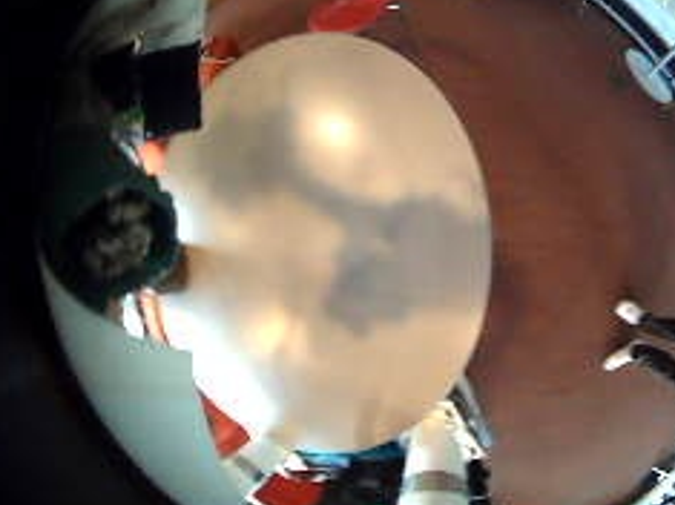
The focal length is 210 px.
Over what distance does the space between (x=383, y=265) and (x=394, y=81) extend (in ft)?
0.94

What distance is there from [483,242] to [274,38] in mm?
2411

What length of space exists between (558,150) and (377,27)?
152.7cm

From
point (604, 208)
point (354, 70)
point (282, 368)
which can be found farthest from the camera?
point (604, 208)

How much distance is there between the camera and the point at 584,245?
23.02 inches

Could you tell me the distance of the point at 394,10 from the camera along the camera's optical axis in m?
0.92

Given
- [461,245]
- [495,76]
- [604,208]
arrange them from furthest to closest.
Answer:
[495,76]
[604,208]
[461,245]

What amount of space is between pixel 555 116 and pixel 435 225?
4.137 feet

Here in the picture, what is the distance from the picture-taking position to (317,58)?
0.33 meters

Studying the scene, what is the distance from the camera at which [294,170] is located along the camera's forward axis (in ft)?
1.14

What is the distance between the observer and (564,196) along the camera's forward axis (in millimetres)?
618

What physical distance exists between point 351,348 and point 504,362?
0.97m

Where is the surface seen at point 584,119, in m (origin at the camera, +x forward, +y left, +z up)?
(0.487, -1.332, 0.697)

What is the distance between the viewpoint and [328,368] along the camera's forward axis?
331mm

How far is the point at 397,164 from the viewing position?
0.27m

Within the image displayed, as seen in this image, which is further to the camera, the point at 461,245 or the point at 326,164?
the point at 326,164

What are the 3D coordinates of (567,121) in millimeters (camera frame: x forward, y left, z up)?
(551, -1200, 668)

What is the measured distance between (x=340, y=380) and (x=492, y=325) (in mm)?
854

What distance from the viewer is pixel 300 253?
13.44 inches

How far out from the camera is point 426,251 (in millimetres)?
258

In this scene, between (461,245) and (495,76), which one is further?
(495,76)

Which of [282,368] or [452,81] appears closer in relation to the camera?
[282,368]

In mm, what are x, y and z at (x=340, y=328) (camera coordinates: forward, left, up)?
(317, 0, -108)
